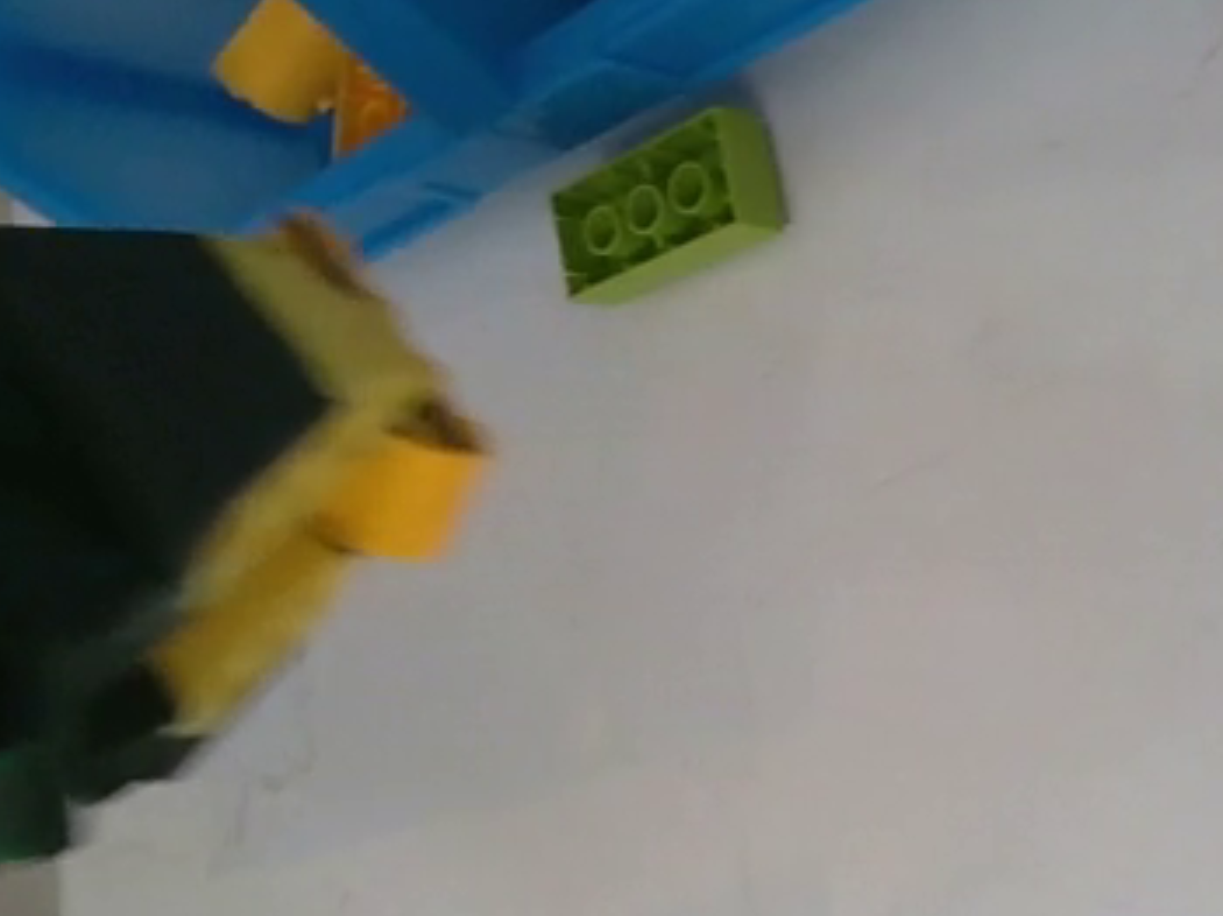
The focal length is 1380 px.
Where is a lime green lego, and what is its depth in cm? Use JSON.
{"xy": [690, 201], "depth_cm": 36.3}
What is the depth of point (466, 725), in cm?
45.7
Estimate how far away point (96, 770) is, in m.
0.219
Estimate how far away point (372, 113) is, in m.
0.424
